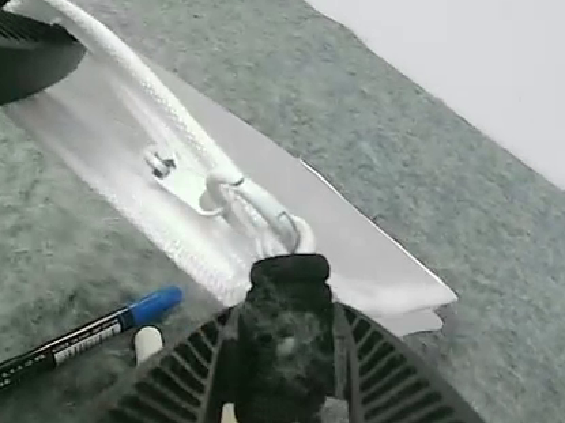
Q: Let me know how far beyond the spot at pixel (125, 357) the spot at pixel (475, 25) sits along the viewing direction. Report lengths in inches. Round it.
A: 8 inches, approximately.
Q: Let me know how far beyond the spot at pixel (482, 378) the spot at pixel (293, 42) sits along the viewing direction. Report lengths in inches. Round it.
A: 7 inches, approximately.
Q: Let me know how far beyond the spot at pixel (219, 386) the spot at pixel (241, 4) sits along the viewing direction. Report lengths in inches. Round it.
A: 15 inches, approximately.
